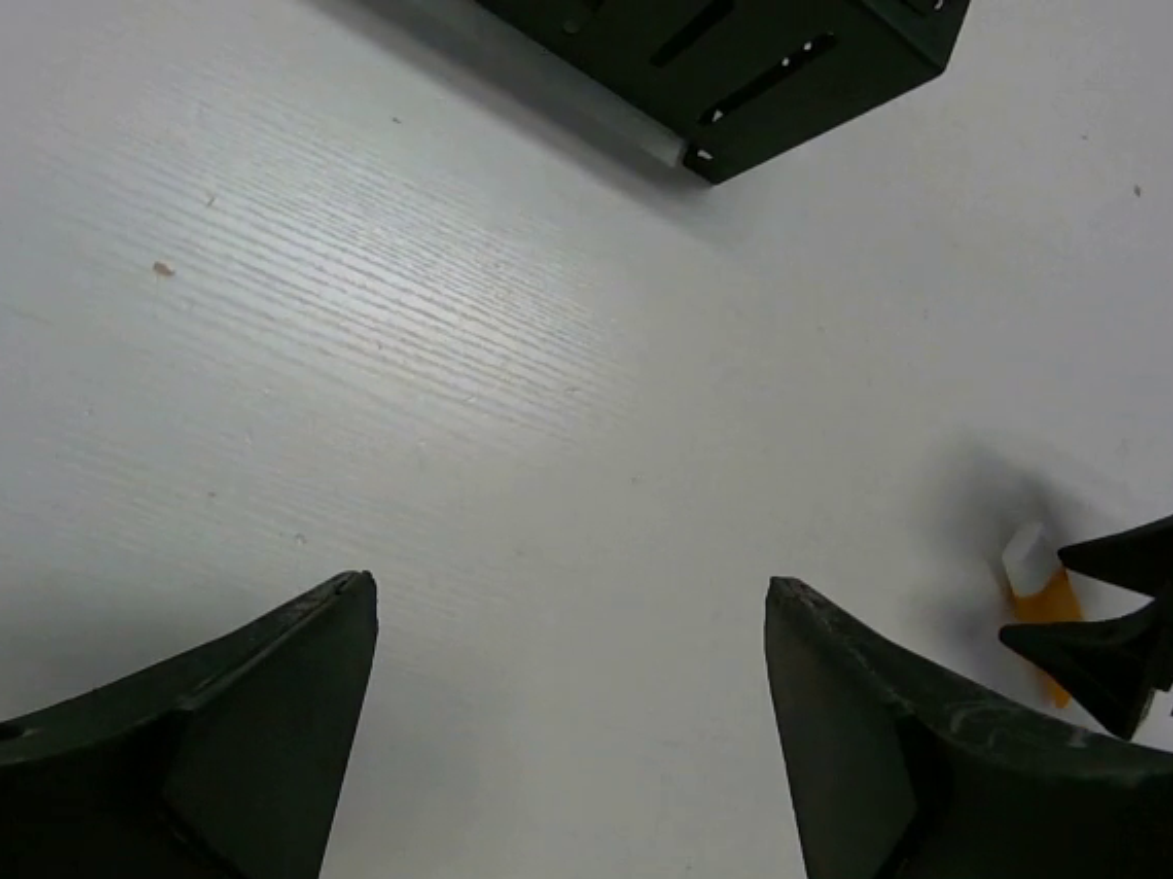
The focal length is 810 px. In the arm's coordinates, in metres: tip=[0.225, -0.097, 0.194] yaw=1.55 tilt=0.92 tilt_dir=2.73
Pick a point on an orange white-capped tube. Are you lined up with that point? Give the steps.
Orange white-capped tube: at (1034, 571)
Going straight down, the gripper lands at: (370, 520)
Error right in the image ≈ 0.355 m
Error up in the image ≈ -0.038 m
Image right, in the arm's axes = (cos(yaw), sin(yaw)) = (cos(1.55), sin(1.55)) = (0.021, 1.000)
Image up, in the arm's axes = (-sin(yaw), cos(yaw)) = (-1.000, 0.021)
Move = error right · image right + error up · image up = 0.355 · (0.021, 1.000) + (-0.038) · (-1.000, 0.021) = (0.045, 0.354) m
New position = tip + move = (0.225, -0.097) + (0.045, 0.354) = (0.270, 0.257) m
Distance to move = √(0.045² + 0.354²) = 0.357 m
Lined up (within 0.02 m)? 0.357 ≥ 0.02, so no
